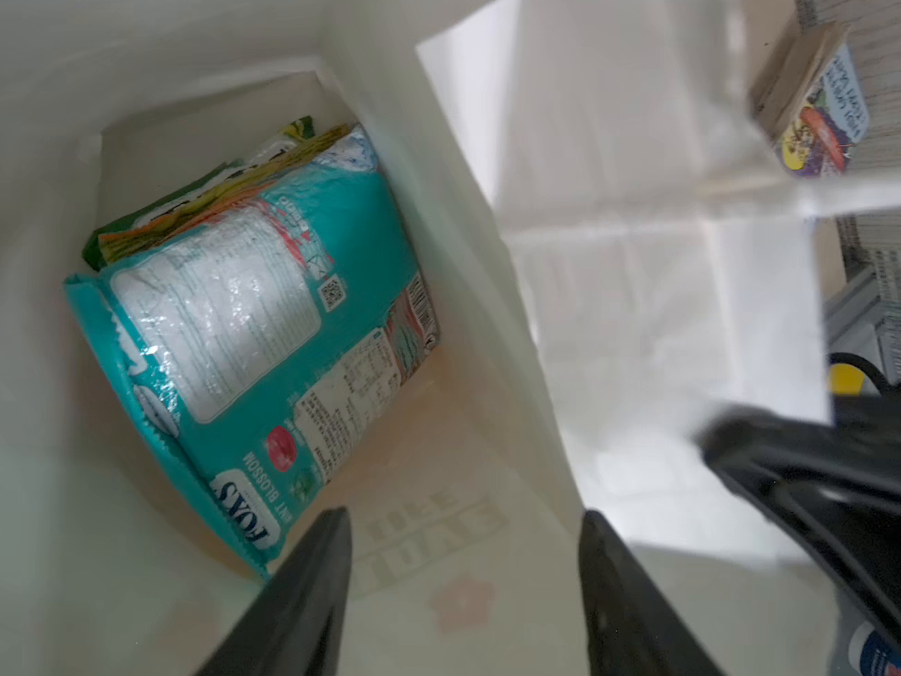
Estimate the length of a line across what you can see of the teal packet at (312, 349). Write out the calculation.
Real span ≈ 14.0 cm
Opposite edges: (144, 438), (425, 290)
Span in the image = sqrt((425 - 144)^2 + (438 - 290)^2) = 318 px
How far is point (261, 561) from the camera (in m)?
0.188
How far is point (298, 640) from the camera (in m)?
0.068
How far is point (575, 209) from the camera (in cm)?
8.0
